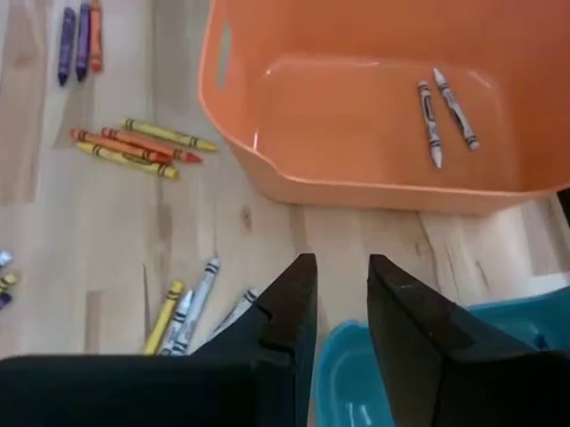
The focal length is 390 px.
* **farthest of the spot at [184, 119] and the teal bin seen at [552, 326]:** The spot at [184, 119].
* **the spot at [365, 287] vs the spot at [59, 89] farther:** The spot at [59, 89].
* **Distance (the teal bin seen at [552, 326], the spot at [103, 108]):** 16.3 inches.
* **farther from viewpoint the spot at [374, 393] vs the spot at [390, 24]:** The spot at [390, 24].
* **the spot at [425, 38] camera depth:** 13.5 inches.
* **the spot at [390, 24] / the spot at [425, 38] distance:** 1.5 inches.
